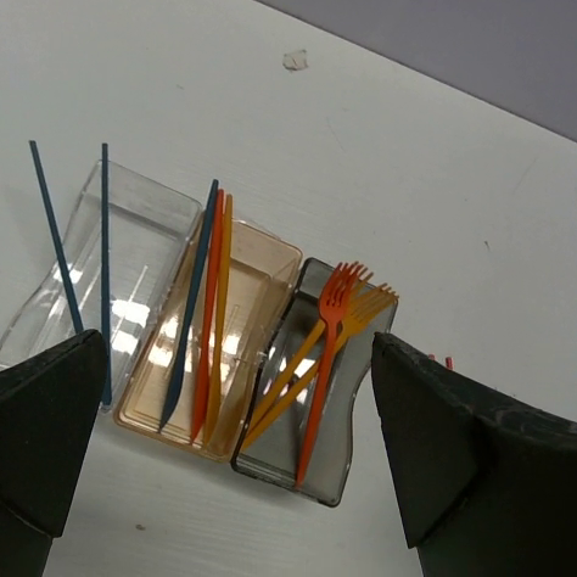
Query: How far must you still advance to be level with the dark blue stick at column 178, row 370 in centimetres?
Result: 9.9 centimetres
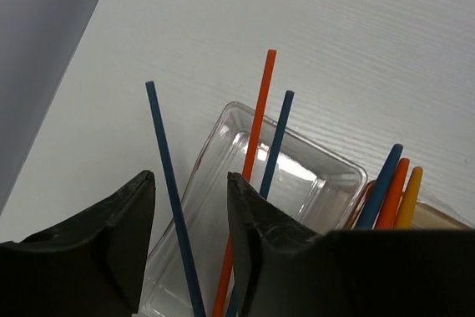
Query: How far must you still advance to be level with the orange stick at column 271, row 53 in centimetres?
Result: 11.8 centimetres
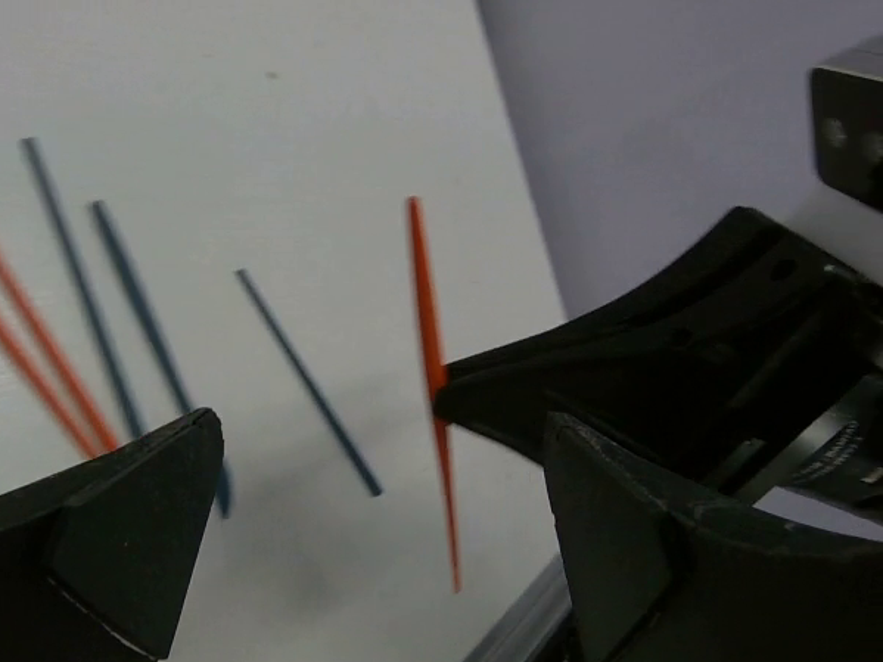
Query: How far must you still advance to be level with the thin orange utensil at column 72, row 426 in centimetres?
Result: 7.0 centimetres
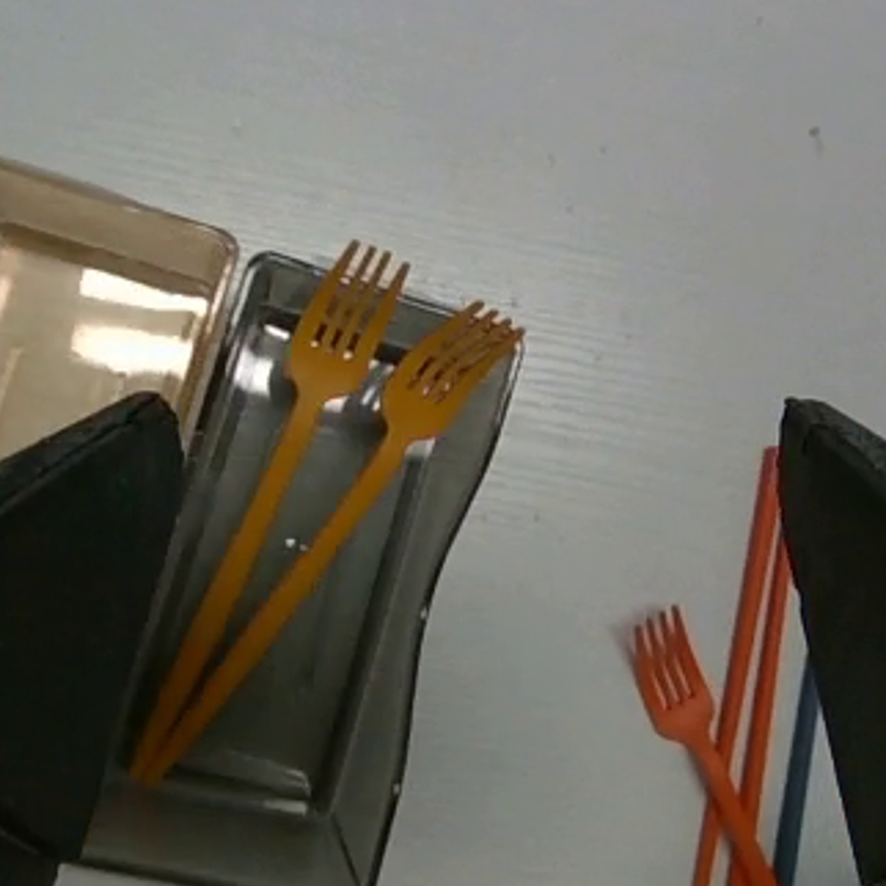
Query: How far must you still advance to be level with the thin orange utensil at column 672, row 683 in centimetres?
Result: 5.3 centimetres
